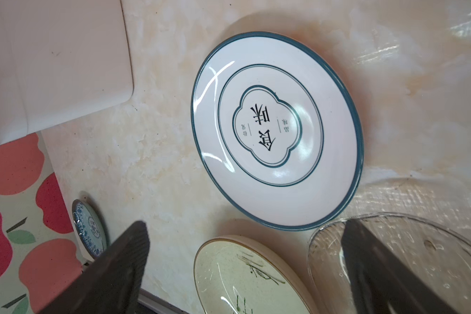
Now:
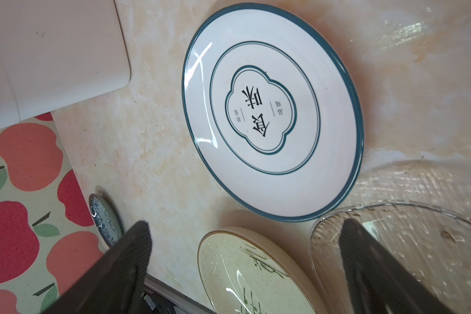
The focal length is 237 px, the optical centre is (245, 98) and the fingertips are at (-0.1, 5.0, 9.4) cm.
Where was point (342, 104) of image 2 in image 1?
[344, 126]
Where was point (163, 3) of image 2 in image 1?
[176, 19]
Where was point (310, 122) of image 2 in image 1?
[314, 140]
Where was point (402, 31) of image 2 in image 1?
[398, 69]
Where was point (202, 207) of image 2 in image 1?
[199, 215]
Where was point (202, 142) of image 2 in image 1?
[207, 153]
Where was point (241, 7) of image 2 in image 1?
[257, 34]
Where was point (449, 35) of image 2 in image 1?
[436, 76]
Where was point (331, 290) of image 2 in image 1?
[325, 295]
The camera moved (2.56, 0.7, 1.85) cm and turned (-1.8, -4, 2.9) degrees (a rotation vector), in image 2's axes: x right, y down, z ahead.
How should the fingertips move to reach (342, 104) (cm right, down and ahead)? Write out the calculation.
Same point in image 1: (344, 126)
Lens distortion: small
Without the rotation = (344, 126) rotated by (1.8, 4, -2.9) degrees = (365, 114)
Disparity in x = 365 - 342 = 23 px
Pixels from centre = 365 - 245 = 120 px
Depth = (focal length × move right - pixels from centre × move ahead) / disparity = (237 × 2.56 - 120 × 1.85) / 23 = (606.72 - 222) / 23 = 384.72 / 23 = 16.7 cm
Right of the camera = (x - centre x) × depth / focal length = (342 - 245) × 16.7 / 237 = 6.8 cm
Down from the camera = (y - centre y) × depth / focal length = (104 - 98) × 16.7 / 237 = 0.4 cm
From the fingertips = (right, down, depth) - fingertips = (6.8, 0.4, 16.7) - (-0.1, 5.0, 9.4) = (6.9, -4.6, 7.3) cm
If I closed now, would that point be between the fingertips? no
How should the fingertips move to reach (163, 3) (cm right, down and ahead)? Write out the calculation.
Same point in image 1: (176, 19)
Lens distortion: small
Without the rotation = (176, 19) rotated by (1.8, 4, -2.9) degrees = (189, 15)
Disparity in x = 189 - 163 = 26 px
Pixels from centre = 189 - 245 = -56 px
Depth = (focal length × move right - pixels from centre × move ahead) / disparity = (237 × 2.56 - (-56) × 1.85) / 26 = (606.72 - (-103.6)) / 26 = 710.32 / 26 = 27.3 cm
Right of the camera ≈ -9.5 cm
Down from the camera ≈ -10.2 cm
From the fingertips = (right, down, depth) - fingertips = (-9.5, -10.2, 27.3) - (-0.1, 5.0, 9.4) = (-9.4, -15.2, 17.9) cm
If I closed now, would that point be between the fingertips? no
